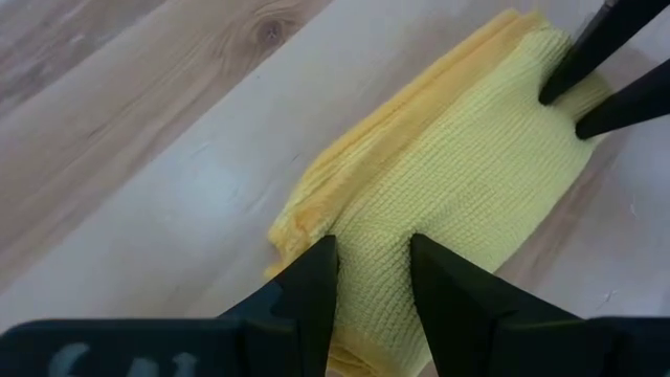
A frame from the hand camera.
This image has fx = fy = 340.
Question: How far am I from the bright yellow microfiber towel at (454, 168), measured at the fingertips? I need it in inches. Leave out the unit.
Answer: 1.7

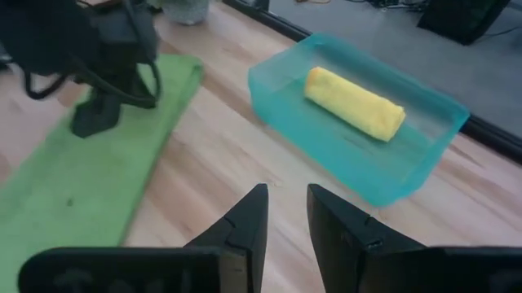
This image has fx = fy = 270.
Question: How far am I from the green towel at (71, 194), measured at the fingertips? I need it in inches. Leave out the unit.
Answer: 12.1

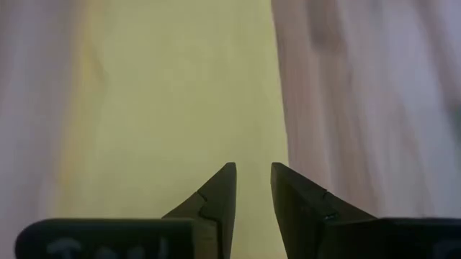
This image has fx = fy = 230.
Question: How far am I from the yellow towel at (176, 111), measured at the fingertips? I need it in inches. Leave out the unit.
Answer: 3.1

